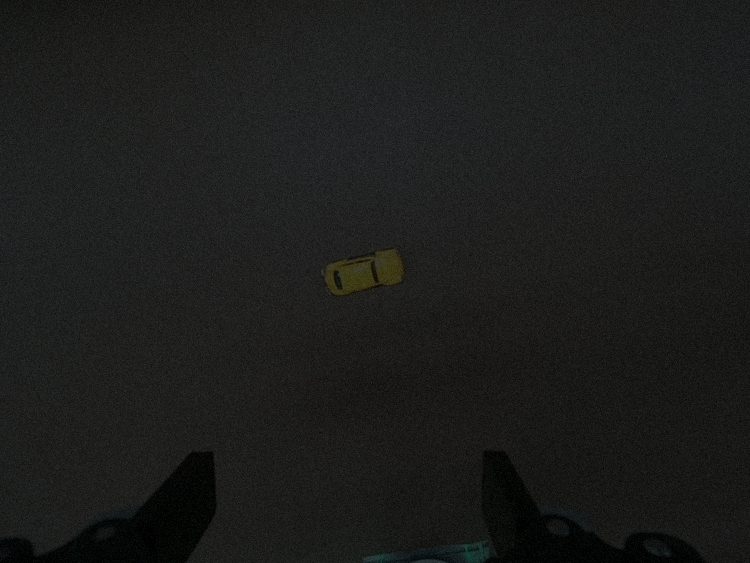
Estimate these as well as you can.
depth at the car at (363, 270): 0.594 meters.
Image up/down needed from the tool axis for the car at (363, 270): Up.
